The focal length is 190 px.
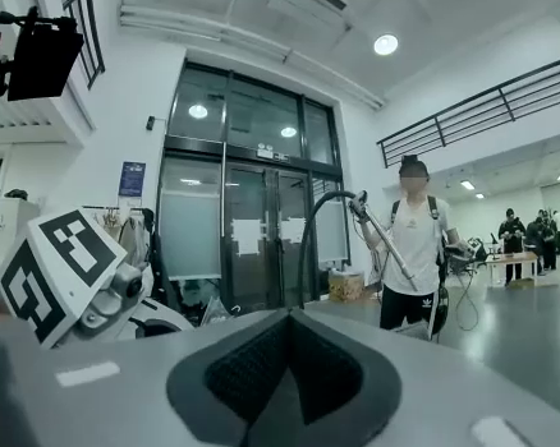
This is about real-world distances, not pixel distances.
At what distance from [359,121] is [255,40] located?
3.284m

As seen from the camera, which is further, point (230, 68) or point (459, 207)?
point (459, 207)

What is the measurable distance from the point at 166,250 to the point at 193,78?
3.176 meters

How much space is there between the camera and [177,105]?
111.21 inches

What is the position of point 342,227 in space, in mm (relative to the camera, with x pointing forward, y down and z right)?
(4147, 106, 1376)

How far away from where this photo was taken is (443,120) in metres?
3.163

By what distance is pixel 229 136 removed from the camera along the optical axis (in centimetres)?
327.7

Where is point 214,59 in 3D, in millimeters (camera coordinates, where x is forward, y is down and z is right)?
(2943, -3147, -1334)

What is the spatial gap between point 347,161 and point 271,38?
3.386 meters

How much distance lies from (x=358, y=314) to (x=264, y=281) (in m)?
1.622

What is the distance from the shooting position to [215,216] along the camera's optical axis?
3.031 metres

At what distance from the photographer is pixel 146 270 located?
1.948 m

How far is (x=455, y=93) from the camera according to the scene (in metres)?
2.788

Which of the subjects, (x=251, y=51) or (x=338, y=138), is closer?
(x=251, y=51)

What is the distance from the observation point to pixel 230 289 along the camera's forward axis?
9.792 ft

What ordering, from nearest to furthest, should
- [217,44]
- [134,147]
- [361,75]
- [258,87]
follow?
[134,147] → [217,44] → [258,87] → [361,75]

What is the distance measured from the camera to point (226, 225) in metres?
3.070

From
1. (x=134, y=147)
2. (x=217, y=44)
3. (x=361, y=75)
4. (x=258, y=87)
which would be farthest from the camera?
(x=361, y=75)

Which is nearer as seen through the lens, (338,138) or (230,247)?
(230,247)

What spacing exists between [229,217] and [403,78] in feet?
18.990

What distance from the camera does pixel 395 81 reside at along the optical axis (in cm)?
406.7

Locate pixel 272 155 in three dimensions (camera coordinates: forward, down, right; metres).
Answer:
(3.464, -1.274, -0.141)

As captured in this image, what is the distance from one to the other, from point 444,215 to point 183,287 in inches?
125.17
